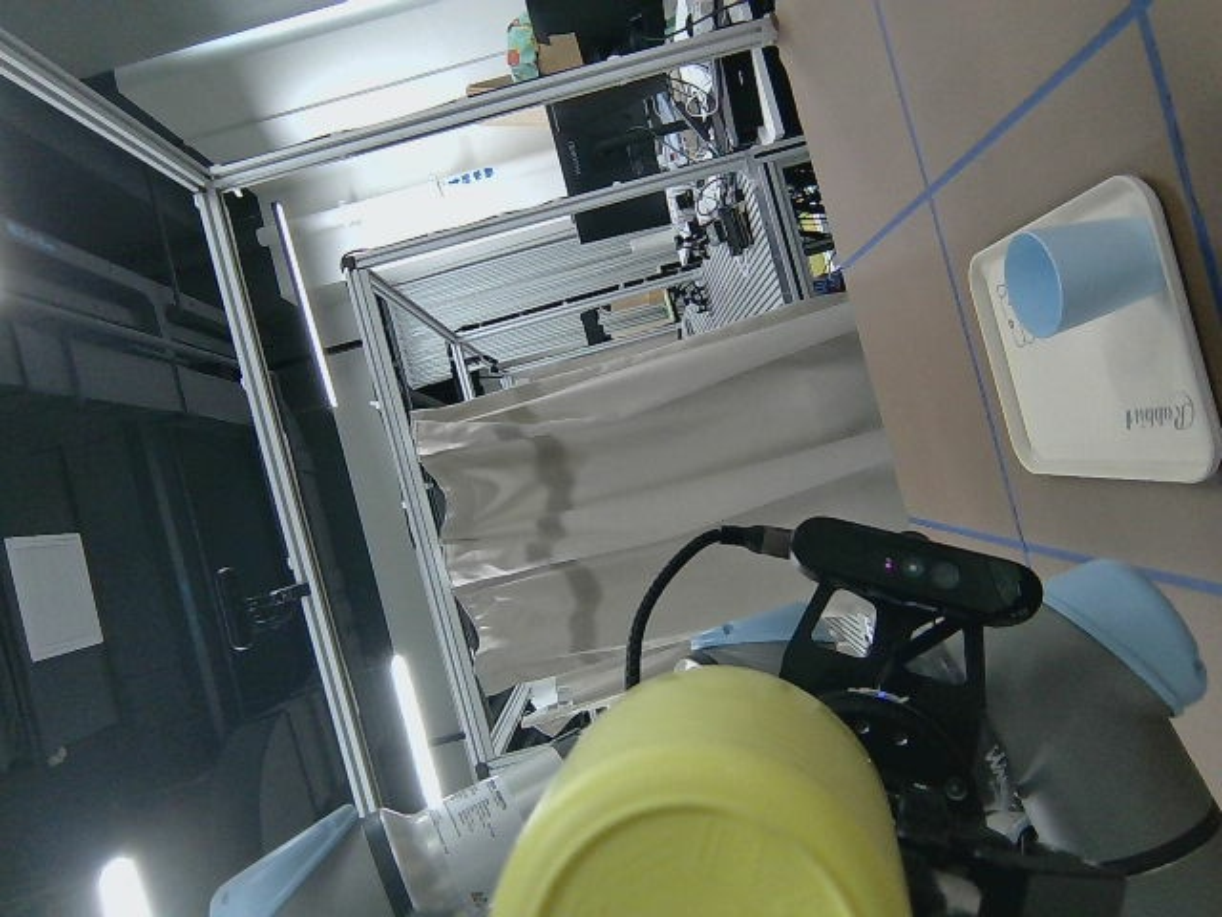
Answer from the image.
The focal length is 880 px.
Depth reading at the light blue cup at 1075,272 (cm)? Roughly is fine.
58 centimetres.
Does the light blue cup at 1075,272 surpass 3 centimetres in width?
Yes.
